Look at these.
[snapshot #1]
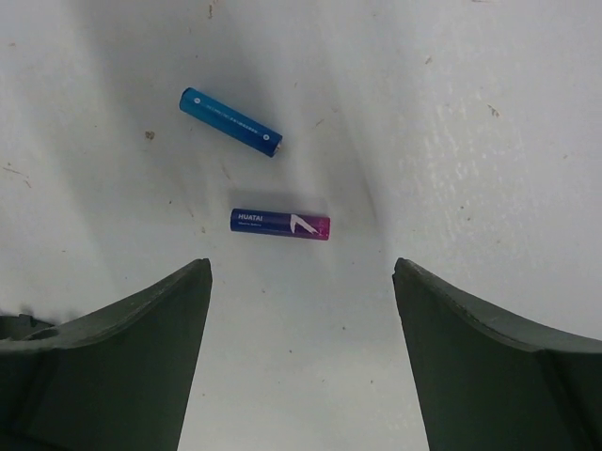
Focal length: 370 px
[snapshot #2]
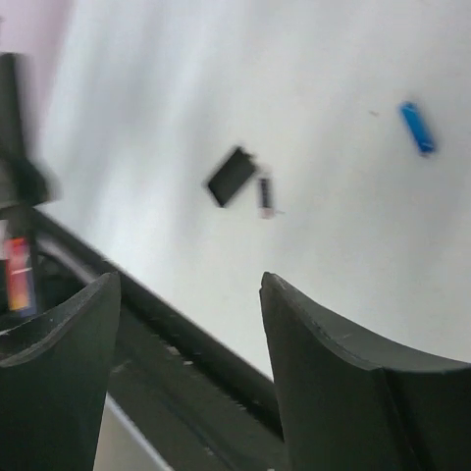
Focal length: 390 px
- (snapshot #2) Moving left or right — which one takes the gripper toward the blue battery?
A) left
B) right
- B
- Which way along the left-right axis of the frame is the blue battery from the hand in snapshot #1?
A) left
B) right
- A
